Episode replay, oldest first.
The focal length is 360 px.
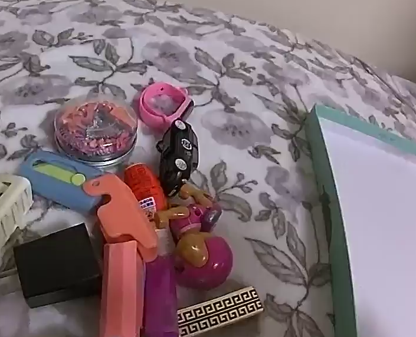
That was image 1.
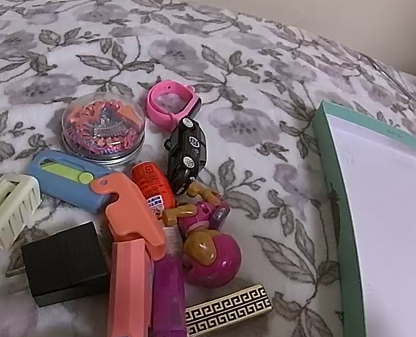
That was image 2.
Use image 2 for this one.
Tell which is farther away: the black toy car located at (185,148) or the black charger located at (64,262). The black toy car.
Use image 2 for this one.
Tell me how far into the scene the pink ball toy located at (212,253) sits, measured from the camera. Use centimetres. 22.6 centimeters.
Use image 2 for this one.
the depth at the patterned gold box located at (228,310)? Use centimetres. 22.5 centimeters.
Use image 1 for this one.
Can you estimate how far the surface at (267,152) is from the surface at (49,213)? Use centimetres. 21.5 centimeters.
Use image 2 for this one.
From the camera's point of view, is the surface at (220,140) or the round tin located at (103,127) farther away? The surface at (220,140).
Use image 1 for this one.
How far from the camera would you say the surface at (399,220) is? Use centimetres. 36.0 centimeters.
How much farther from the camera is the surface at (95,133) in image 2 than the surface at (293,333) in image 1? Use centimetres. 4.1 centimeters.
